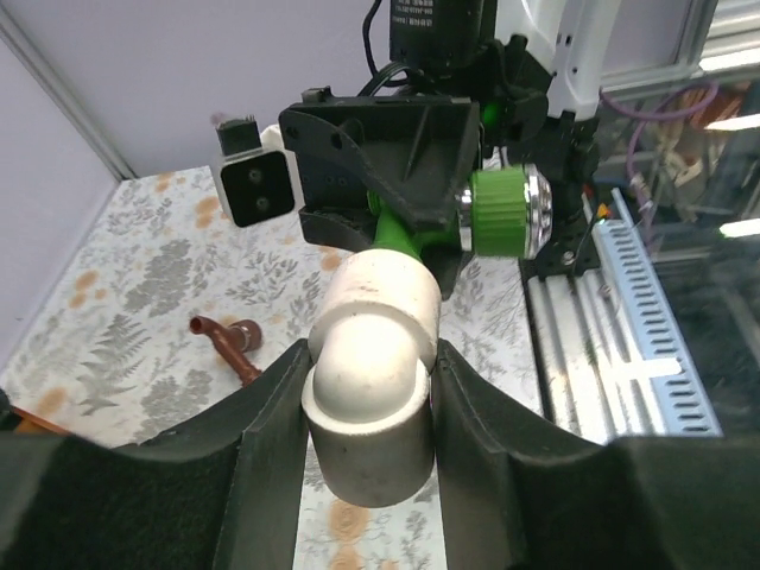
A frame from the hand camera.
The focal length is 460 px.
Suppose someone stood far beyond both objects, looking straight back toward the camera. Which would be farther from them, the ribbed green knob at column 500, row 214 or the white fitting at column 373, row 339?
the white fitting

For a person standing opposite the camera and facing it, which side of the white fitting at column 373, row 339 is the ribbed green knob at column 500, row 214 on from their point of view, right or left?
left

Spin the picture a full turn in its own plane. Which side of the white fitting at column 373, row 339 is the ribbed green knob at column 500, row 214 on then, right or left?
right

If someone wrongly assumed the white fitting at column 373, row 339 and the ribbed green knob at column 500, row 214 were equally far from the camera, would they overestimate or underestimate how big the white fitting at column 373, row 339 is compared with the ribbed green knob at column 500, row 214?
overestimate

